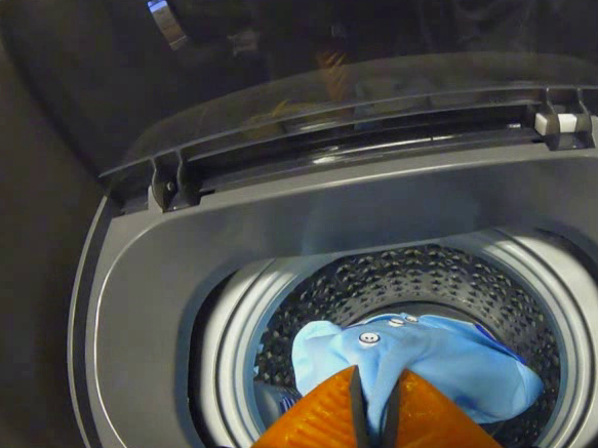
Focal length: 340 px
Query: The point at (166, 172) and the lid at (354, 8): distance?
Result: Looks like 14.2 cm.
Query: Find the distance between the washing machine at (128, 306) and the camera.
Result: Around 18.5 cm.
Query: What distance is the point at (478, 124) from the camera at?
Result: That's 14.6 cm.
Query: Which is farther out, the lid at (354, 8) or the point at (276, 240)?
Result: The point at (276, 240) is further.
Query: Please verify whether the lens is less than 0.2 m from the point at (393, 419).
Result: Yes
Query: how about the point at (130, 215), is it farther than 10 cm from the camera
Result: Yes
